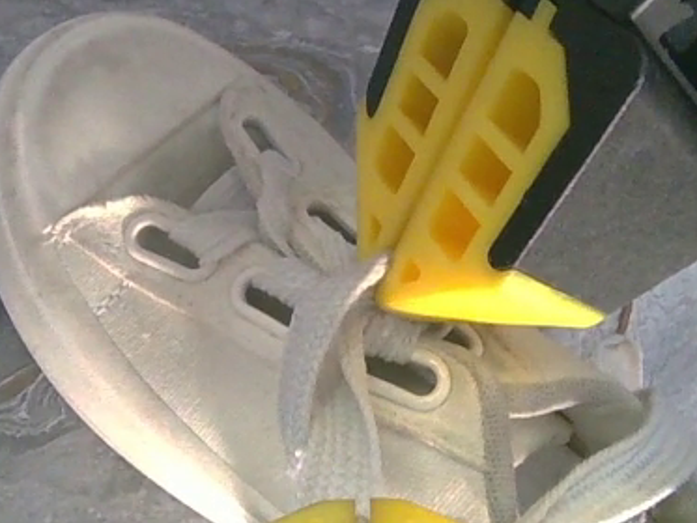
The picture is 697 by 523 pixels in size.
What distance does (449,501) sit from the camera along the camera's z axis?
5.63 inches

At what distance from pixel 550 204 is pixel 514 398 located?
0.185 feet

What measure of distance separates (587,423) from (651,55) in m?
0.088

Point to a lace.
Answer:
[329,381]

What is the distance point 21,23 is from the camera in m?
0.242

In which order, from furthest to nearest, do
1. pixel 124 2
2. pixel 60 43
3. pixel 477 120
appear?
pixel 124 2 > pixel 60 43 > pixel 477 120

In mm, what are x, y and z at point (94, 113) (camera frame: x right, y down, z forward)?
(-66, -38, 189)

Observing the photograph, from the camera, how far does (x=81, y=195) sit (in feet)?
0.592

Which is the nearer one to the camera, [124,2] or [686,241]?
[686,241]

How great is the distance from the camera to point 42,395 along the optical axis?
0.202 m

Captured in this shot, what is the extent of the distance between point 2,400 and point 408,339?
0.120 metres

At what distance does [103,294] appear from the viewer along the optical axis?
6.94 inches

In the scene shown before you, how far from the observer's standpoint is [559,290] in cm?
12.3

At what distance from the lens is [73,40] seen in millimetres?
192

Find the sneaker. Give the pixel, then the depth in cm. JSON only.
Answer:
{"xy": [118, 176], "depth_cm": 18.5}

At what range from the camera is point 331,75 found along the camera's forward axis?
0.884 feet

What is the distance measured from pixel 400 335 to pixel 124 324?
70 mm

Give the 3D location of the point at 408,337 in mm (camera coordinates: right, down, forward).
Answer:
(12, 15, 148)

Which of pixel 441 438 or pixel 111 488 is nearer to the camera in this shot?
pixel 441 438
